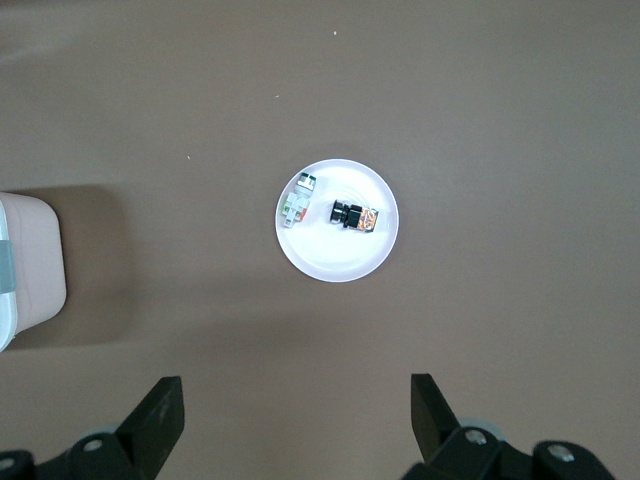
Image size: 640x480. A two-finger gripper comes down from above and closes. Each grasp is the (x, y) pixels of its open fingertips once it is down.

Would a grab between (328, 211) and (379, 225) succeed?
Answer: Yes

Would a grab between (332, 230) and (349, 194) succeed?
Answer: Yes

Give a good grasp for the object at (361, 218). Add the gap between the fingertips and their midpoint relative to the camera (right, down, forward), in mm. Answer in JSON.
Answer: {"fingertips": [[349, 235], [359, 199]], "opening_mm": 56, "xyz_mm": [49, -37, 588]}

